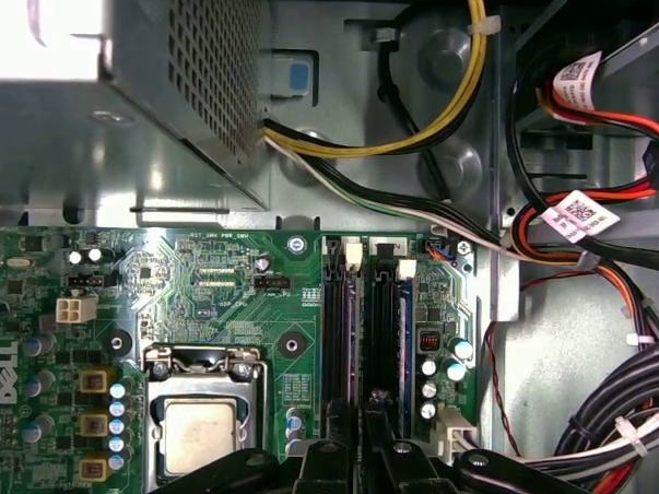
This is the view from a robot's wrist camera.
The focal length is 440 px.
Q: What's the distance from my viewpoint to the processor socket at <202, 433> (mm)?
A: 180 millimeters
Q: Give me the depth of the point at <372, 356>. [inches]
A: 7 inches
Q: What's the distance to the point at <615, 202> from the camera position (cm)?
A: 14 centimeters
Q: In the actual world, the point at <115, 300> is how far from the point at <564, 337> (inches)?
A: 8 inches
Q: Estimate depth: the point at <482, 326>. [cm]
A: 20 centimeters
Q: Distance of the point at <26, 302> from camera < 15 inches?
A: yes
